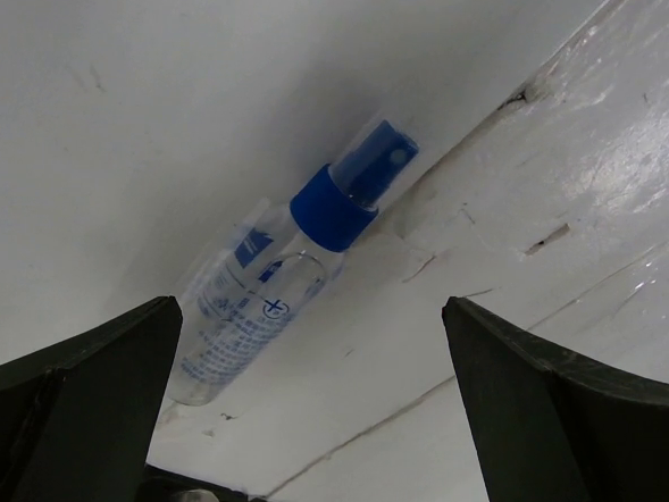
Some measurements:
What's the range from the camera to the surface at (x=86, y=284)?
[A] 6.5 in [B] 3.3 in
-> A
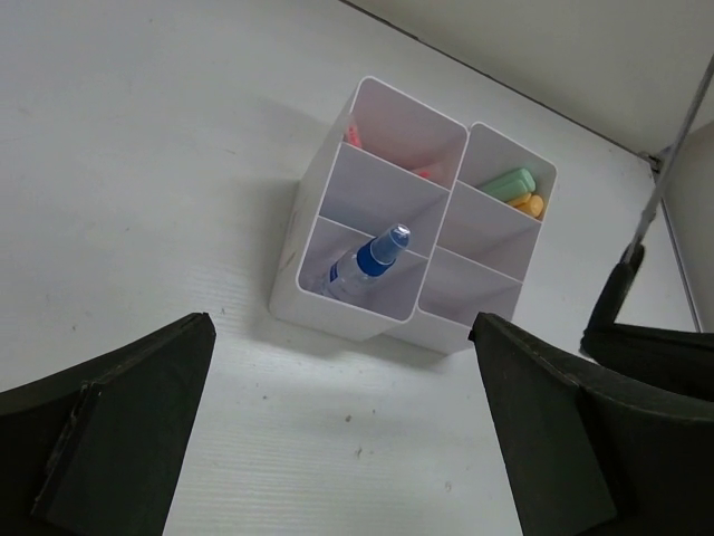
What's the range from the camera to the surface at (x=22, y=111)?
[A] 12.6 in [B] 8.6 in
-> A
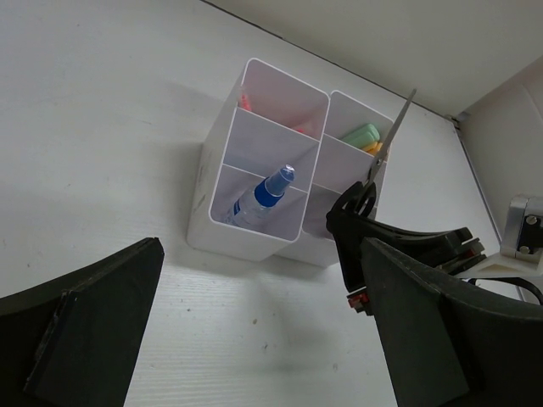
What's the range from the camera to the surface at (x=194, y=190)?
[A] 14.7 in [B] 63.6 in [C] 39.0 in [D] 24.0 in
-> A
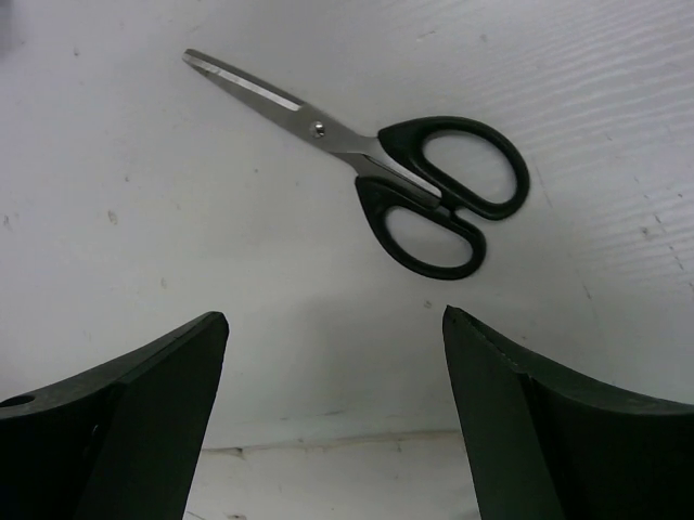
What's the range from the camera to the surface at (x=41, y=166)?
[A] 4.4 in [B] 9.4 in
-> B
